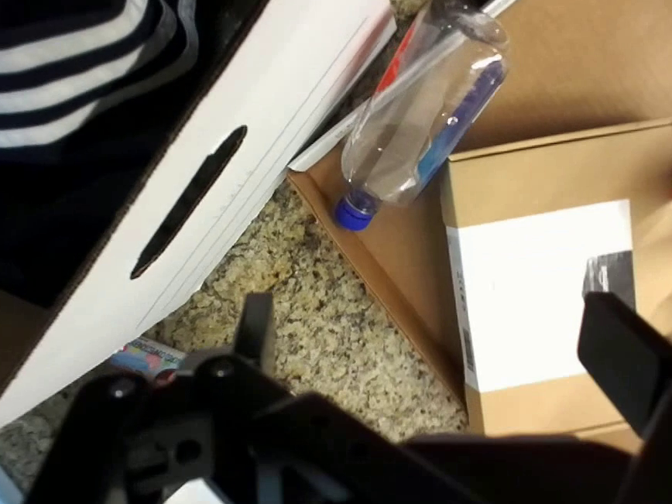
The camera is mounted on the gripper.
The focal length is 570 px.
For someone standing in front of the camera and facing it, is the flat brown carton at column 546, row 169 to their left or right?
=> left
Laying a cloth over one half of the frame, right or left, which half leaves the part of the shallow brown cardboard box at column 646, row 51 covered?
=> right
